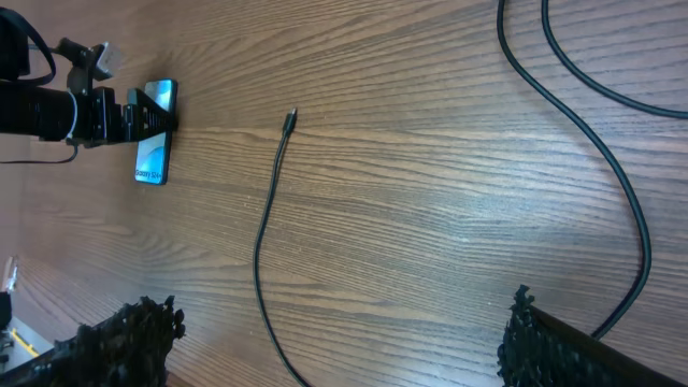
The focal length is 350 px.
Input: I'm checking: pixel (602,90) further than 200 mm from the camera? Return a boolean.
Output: true
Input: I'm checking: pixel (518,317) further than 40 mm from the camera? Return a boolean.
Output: true
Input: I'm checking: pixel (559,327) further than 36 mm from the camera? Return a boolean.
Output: true
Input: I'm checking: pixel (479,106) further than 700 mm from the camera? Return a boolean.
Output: false
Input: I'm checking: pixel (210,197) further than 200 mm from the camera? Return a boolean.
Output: true
